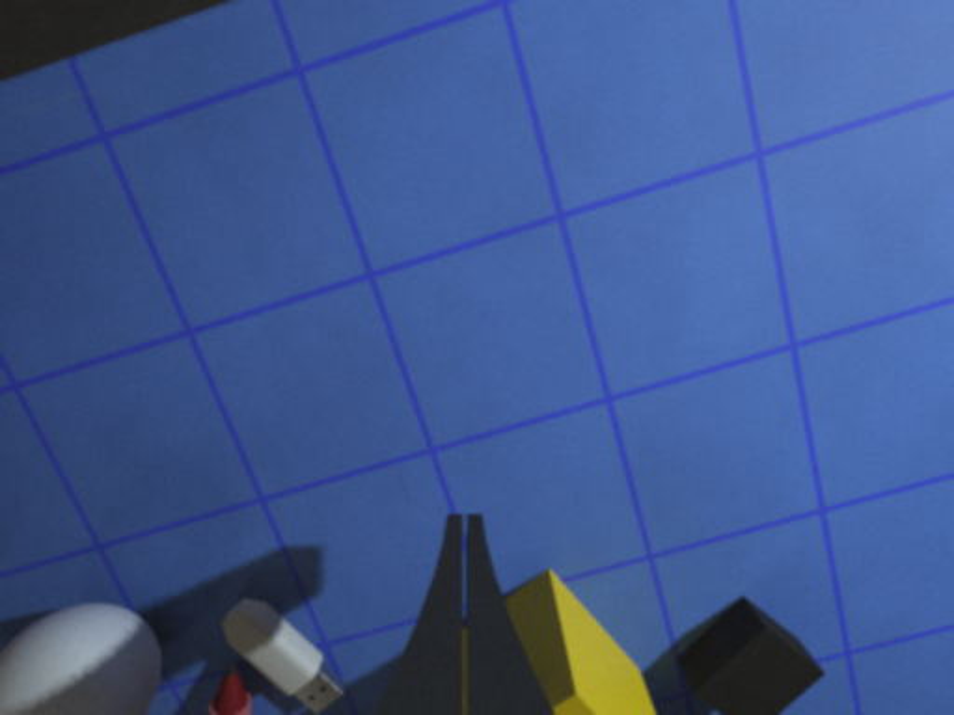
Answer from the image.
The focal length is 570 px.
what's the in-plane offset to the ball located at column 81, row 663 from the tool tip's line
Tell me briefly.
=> Approximately 4.0in left and 1.4in down.
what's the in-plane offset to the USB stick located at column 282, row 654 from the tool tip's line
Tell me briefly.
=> Approximately 2.2in left and 2.0in down.
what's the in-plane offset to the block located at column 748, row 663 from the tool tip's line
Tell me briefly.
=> Approximately 3.4in right and 2.0in down.
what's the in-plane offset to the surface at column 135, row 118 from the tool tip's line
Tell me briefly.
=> Approximately 3.4in left and 4.2in up.
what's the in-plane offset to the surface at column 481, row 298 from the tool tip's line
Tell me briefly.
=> Approximately 0.2in right and 2.3in up.
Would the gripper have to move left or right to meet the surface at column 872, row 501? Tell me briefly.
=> Should be right.
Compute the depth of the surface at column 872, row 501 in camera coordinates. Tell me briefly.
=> 6.9in from the camera.
